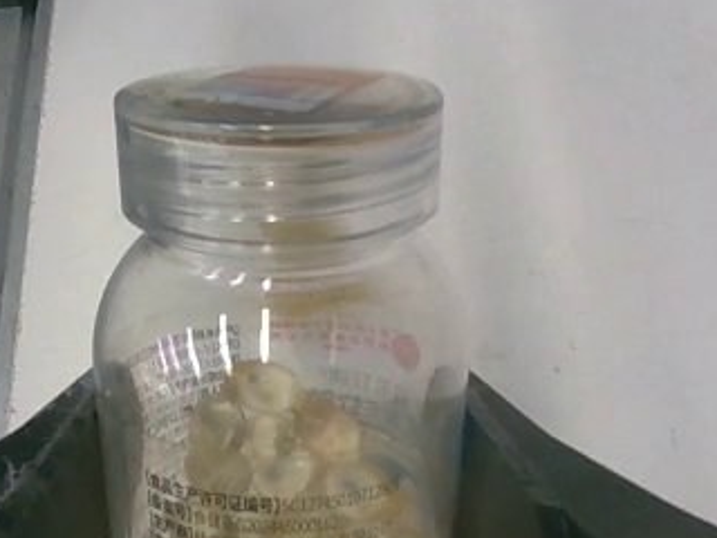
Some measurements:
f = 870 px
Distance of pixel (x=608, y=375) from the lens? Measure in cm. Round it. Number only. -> 35
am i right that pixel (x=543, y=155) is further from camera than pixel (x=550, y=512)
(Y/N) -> Y.
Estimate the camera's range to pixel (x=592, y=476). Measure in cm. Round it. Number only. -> 10
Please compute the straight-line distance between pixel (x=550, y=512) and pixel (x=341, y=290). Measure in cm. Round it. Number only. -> 3
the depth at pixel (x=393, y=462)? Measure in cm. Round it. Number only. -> 10
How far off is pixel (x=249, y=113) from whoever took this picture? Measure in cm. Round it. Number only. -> 9
